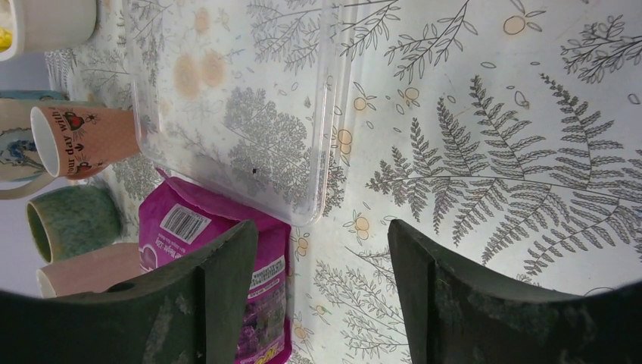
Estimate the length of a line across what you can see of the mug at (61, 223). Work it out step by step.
Actual size ~ 11.8 cm
Edge pixels: (32, 233), (115, 207)
Apparent size = sqrt((115 - 32)**2 + (233 - 207)**2) = 87 px
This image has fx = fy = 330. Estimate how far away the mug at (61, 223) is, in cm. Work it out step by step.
Distance = focal length * actual size / apparent size = 330 * 11.8 / 87 = 44.8 cm
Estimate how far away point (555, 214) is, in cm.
15.7
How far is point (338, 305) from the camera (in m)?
0.258
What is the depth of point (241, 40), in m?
0.250
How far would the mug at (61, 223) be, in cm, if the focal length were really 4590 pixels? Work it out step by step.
Distance = focal length * actual size / apparent size = 4590 * 11.8 / 87 = 622.6 cm
